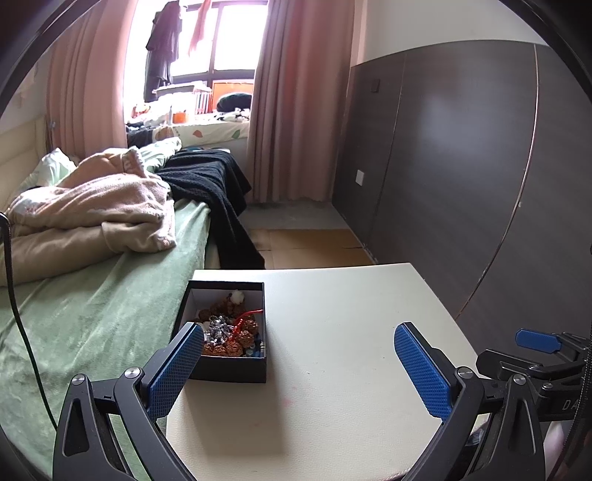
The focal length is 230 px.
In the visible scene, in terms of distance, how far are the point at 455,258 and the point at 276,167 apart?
128.3 cm

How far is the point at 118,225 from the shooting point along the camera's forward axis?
359 millimetres

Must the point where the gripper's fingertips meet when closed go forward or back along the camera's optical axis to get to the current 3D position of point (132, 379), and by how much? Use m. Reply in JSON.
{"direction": "back", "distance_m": 0.075}

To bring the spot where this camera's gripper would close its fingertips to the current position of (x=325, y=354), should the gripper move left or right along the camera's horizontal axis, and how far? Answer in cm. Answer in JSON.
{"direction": "right", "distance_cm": 3.5}

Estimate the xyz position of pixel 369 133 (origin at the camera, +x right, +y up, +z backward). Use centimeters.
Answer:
(42.8, 73.6, -117.2)

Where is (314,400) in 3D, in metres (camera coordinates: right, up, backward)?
(0.018, -0.162, -0.220)

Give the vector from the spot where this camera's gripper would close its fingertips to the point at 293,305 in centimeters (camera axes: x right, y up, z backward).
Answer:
(-0.6, -3.9, -20.9)

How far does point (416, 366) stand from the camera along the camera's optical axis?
3.08 inches

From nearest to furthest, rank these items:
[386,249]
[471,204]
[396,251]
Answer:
[471,204] → [396,251] → [386,249]

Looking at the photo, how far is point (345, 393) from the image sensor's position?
229 mm

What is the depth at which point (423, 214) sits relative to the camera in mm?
823

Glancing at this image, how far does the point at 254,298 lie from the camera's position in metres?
0.293

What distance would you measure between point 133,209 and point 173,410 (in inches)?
16.17

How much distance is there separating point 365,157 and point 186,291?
4.307 feet

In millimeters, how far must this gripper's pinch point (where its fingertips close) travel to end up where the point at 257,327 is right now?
142

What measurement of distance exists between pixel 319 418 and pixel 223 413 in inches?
4.08

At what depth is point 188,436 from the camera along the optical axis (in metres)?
0.159

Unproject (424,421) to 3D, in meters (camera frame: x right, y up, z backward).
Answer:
(0.152, -0.198, -0.187)

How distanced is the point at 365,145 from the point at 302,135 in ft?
1.527

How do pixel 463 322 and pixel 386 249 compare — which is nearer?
pixel 463 322

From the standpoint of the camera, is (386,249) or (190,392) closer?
(190,392)

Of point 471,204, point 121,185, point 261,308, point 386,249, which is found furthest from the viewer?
point 386,249

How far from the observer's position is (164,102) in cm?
163.9

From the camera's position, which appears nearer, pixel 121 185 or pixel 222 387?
pixel 222 387

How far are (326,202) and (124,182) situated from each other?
62.30 inches

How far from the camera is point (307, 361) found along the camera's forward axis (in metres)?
0.264

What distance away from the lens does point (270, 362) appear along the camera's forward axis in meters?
0.257
